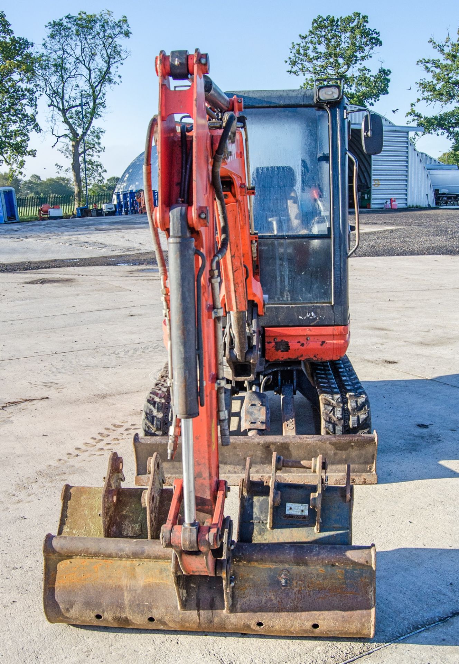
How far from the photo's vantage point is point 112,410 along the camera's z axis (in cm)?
682

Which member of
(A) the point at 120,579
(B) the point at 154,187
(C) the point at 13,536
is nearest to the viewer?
(A) the point at 120,579

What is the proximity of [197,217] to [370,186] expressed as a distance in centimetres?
3797

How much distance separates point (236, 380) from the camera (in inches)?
202

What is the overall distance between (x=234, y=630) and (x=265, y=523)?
56 cm

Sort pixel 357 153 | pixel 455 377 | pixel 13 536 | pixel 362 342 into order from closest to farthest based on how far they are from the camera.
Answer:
1. pixel 13 536
2. pixel 455 377
3. pixel 362 342
4. pixel 357 153

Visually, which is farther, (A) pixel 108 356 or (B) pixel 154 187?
(B) pixel 154 187

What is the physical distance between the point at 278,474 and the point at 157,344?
194 inches

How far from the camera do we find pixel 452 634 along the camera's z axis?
3.35 m

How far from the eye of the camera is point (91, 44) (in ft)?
147

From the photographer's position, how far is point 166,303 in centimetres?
308

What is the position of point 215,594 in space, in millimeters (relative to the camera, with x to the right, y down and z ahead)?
(-69, 1298, 3326)

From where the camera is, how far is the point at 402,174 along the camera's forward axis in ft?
131

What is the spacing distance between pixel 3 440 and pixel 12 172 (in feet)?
123

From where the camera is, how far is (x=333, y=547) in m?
3.34

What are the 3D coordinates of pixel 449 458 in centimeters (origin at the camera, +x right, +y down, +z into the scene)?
(178, 102, 545)

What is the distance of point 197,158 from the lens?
114 inches

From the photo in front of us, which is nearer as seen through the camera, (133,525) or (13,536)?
(133,525)

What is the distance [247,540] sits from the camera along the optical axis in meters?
3.58

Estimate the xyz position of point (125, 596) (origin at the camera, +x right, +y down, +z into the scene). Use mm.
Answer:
(-517, 1320, 3357)

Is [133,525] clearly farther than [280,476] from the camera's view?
No

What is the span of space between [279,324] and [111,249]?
19.9m

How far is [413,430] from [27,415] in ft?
12.2
